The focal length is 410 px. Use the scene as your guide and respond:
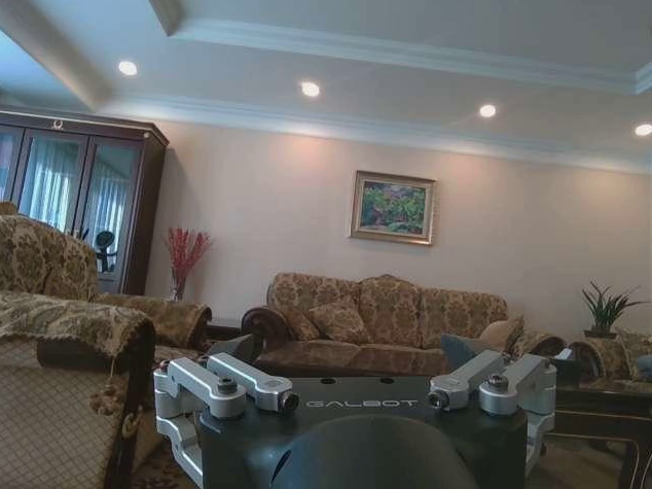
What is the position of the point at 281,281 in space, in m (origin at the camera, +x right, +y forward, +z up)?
(-0.360, 3.265, -0.300)

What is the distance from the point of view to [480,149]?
12.477 feet

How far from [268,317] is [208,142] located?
6.096ft

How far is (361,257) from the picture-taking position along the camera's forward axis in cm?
360.1

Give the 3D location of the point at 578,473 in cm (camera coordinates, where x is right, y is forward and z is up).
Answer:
(124.1, 195.3, -112.2)

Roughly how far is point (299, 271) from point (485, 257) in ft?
5.527

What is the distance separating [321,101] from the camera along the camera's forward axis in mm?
3497

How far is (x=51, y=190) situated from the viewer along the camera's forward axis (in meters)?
3.163

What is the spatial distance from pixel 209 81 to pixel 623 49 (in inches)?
117.64

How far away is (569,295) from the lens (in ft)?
11.958

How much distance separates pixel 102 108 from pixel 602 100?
4139 mm

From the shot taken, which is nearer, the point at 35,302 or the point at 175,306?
the point at 35,302

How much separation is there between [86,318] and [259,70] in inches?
96.43

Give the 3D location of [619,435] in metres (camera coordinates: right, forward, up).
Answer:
(1.140, 1.545, -0.743)

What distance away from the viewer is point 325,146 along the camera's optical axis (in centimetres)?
372.6

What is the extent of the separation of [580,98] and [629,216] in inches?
58.45

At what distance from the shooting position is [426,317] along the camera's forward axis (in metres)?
3.259

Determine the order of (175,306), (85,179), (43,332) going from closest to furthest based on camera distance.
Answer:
(43,332) < (175,306) < (85,179)

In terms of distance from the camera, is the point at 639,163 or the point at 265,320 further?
the point at 639,163

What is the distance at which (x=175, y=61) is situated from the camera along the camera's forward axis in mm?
3073

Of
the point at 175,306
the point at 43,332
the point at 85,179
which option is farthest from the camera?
the point at 85,179

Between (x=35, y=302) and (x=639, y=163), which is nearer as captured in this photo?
(x=35, y=302)

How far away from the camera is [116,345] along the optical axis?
1184 mm
